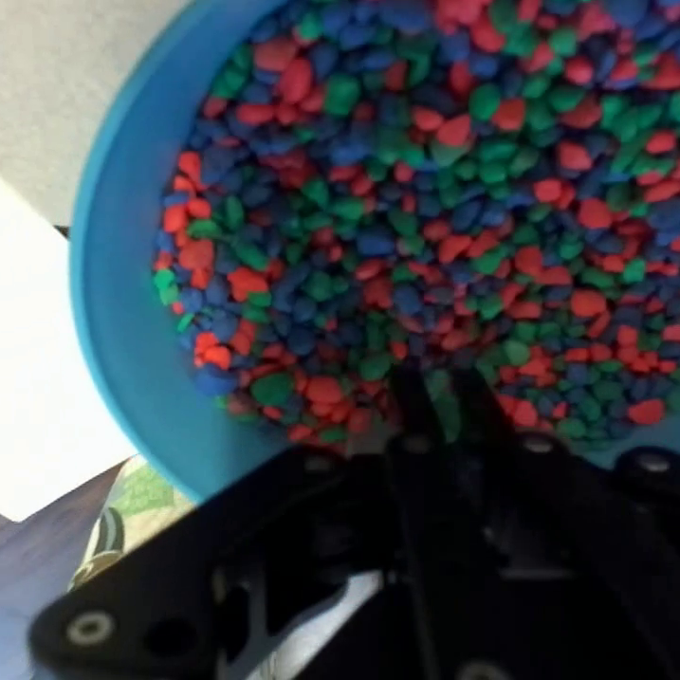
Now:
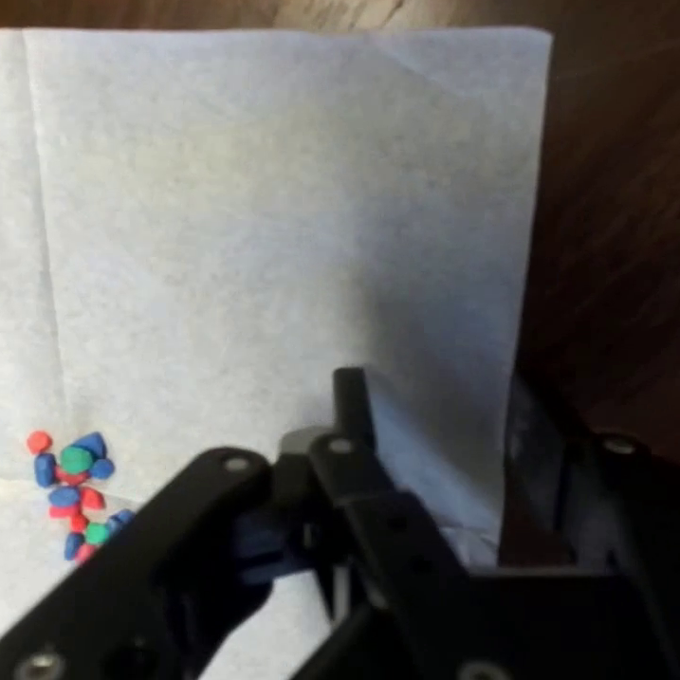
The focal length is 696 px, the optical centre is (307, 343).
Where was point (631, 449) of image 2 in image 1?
on the gripper
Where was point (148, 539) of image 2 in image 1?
on the gripper
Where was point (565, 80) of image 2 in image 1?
out of view
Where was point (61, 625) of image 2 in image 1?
on the gripper
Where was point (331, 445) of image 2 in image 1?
on the gripper
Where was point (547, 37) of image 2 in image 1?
out of view
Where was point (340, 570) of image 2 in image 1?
on the gripper
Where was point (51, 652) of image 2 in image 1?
on the gripper
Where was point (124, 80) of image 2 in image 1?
out of view
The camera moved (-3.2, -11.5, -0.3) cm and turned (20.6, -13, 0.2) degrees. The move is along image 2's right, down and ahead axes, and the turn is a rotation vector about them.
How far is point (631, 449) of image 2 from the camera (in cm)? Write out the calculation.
Match in image 1: it moves with the camera, so can't triangulate
Depth by eye ≈ 12.7 cm
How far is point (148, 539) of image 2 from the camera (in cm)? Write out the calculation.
Match in image 1: it moves with the camera, so can't triangulate
Depth by eye ≈ 10.0 cm
